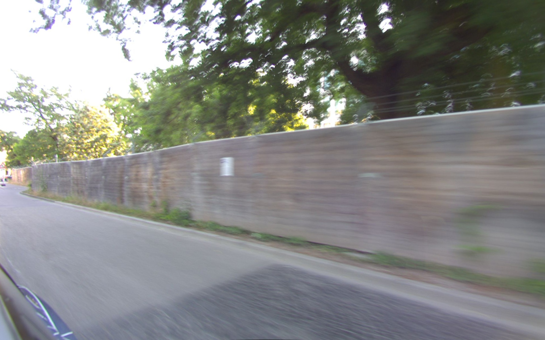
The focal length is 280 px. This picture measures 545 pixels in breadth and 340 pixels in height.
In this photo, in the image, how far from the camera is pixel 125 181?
10961mm

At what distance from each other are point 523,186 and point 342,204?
2320 mm

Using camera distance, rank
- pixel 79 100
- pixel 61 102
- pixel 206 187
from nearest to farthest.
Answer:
pixel 206 187 → pixel 61 102 → pixel 79 100

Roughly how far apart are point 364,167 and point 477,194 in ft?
5.00

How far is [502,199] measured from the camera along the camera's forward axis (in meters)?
3.45

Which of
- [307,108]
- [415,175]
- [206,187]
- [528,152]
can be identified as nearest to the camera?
[528,152]

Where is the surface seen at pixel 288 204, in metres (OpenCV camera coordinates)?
(0.40, 0.67, 5.51)

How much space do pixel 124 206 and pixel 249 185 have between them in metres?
6.95

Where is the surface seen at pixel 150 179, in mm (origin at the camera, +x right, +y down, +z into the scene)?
(-3956, 338, 9515)

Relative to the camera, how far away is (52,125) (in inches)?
1156

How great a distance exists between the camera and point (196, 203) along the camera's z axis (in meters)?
7.49

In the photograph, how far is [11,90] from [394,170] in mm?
40378

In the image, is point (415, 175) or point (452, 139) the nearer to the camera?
point (452, 139)

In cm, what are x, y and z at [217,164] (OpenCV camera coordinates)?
(-124, -12, 693)

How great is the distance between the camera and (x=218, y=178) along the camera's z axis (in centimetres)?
688

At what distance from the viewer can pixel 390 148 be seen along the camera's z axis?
4.30 meters

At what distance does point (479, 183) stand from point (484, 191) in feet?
0.42

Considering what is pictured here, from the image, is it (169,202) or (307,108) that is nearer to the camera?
(169,202)

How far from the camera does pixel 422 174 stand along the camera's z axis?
4.01 m

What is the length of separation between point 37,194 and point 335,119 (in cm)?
2019

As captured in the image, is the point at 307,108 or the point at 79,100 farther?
the point at 79,100

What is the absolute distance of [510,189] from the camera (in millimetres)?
3401

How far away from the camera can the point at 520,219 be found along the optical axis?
11.0 feet
